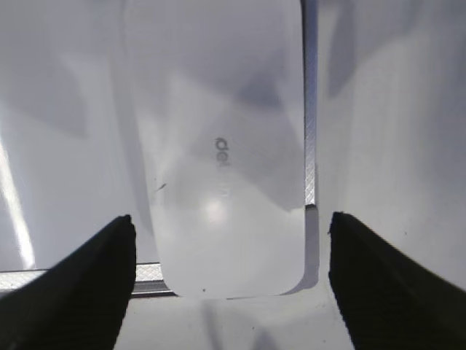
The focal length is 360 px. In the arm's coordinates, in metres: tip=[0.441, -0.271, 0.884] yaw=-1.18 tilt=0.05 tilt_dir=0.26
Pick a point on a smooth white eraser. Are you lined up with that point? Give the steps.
Smooth white eraser: pixel (222, 146)
Going straight down, the gripper lands at: (229, 200)
Offset right in the image ~ -0.003 m
Offset up in the image ~ 0.023 m
Image right, in the arm's axes = (cos(yaw), sin(yaw)) = (cos(-1.18), sin(-1.18)) = (0.381, -0.925)
Image up, in the arm's axes = (-sin(yaw), cos(yaw)) = (0.925, 0.381)
Move = offset right * image right + offset up * image up = -0.003 * (0.381, -0.925) + 0.023 * (0.925, 0.381) = (0.020, 0.012) m
Goal = tip + move = (0.441, -0.271) + (0.020, 0.012) = (0.461, -0.259) m
Length of the move = sqrt(0.020**2 + 0.012**2) = 0.023 m
Lined up (within 0.02 m)? 0.023 >= 0.02, so no
